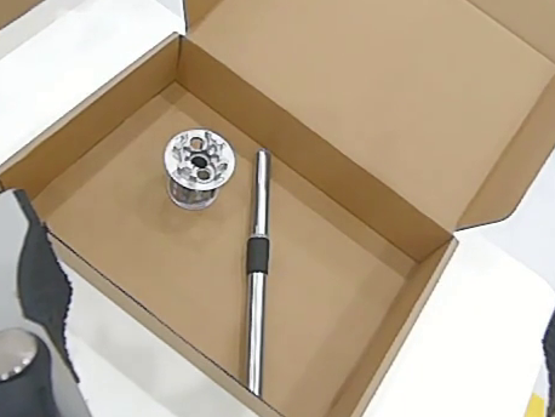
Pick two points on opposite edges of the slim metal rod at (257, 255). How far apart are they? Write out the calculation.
Physical span ~ 20.2 cm
Opposite edges: (254, 393), (260, 148)
Apparent span = sqrt((260 - 254)**2 + (393 - 148)**2) = 245 px
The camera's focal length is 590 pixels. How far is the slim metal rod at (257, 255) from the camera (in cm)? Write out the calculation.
Distance from the camera = focal length * physical span / apparent span = 590 * 20.2 / 245 = 48.6 cm
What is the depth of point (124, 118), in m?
0.52
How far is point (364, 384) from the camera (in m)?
0.43
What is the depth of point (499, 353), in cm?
54.0
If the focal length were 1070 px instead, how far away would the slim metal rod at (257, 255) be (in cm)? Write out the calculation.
Distance from the camera = focal length * physical span / apparent span = 1070 * 20.2 / 245 = 88.2 cm
